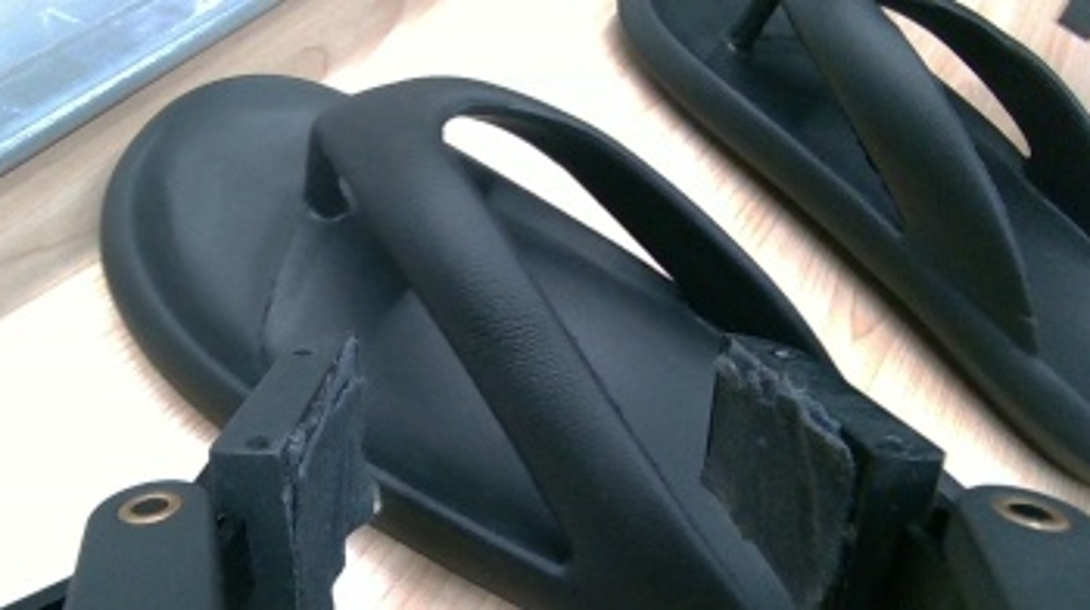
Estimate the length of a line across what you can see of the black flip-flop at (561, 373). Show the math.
Real size ~ 11.7 cm
Endpoints: (449, 564), (670, 188)
Apparent size = sqrt((670 - 449)**2 + (564 - 188)**2) = 436 px
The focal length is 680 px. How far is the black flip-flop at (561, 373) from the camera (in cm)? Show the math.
Depth = focal length * real size / apparent size = 680 * 11.7 / 436 = 18.2 cm
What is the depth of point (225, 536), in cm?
7.1
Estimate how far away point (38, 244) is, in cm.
19.1
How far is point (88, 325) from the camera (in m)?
0.18
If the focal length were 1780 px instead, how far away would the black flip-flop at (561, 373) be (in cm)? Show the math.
Depth = focal length * real size / apparent size = 1780 * 11.7 / 436 = 47.8 cm
